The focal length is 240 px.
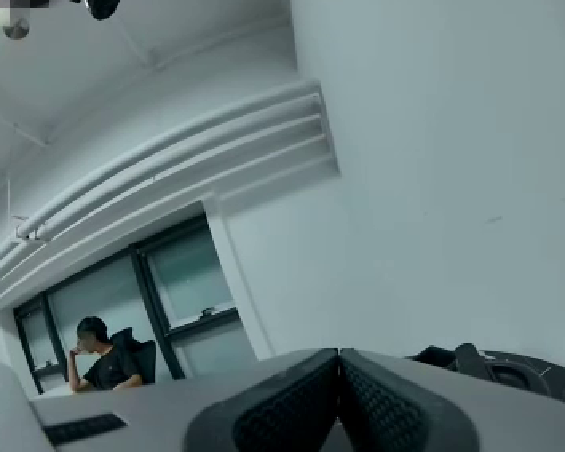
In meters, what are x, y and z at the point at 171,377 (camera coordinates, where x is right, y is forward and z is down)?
(-1.071, 1.978, 1.351)

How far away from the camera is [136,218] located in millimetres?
1912

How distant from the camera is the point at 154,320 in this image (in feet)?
6.65

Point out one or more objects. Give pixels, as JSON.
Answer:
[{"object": "seated person", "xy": [104, 361]}]

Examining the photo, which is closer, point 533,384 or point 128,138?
point 533,384

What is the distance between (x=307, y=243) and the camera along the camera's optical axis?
5.445ft

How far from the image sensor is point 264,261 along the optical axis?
169.9 cm

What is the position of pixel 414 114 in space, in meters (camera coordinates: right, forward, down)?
(0.314, 0.507, -0.285)

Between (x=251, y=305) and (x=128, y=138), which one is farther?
(x=128, y=138)

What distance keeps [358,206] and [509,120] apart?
118.8cm

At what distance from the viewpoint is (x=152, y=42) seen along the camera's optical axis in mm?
1809

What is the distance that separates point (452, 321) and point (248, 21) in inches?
104.22

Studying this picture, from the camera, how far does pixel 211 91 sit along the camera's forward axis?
1.82 m

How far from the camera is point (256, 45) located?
182.3 centimetres

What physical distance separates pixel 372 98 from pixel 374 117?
0.07 metres

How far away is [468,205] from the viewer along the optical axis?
41.2cm

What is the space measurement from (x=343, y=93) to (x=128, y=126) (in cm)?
187.6

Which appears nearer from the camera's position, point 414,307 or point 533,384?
point 533,384
